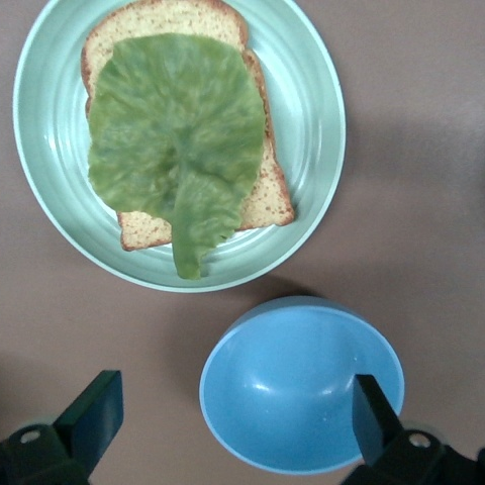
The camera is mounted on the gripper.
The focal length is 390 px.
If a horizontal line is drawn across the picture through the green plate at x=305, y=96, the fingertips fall below it.
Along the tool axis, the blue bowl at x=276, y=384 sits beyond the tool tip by 6 inches.
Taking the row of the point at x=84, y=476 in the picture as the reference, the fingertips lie above it.
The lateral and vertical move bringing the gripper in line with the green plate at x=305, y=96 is 1 inch to the right and 6 inches up.
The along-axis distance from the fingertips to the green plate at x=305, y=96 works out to 4 inches.
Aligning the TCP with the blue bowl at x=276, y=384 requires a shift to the right.
